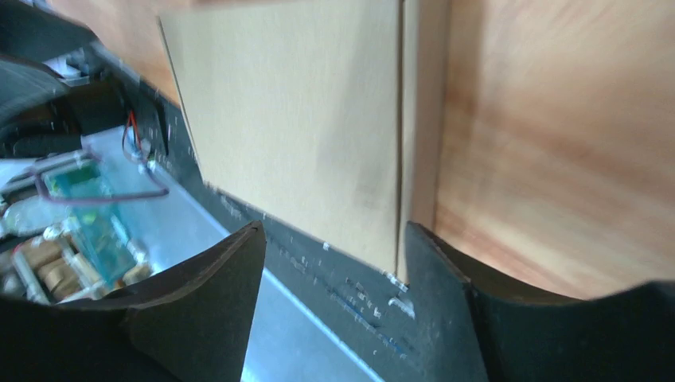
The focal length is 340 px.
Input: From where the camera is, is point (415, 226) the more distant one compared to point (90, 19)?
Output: No
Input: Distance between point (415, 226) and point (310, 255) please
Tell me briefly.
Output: About 165 millimetres apart.
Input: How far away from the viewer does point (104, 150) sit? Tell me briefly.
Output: It's about 640 millimetres away.
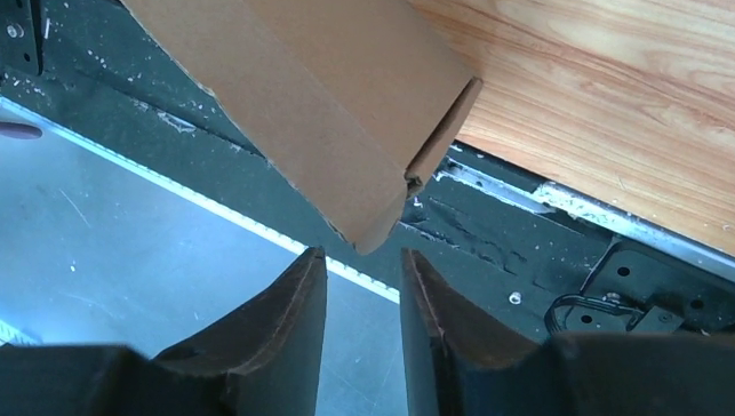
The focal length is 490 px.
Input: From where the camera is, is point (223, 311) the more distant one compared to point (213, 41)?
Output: Yes
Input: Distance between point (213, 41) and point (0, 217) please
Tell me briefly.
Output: About 499 millimetres apart.
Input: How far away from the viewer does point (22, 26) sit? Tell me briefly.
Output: It's about 350 millimetres away.
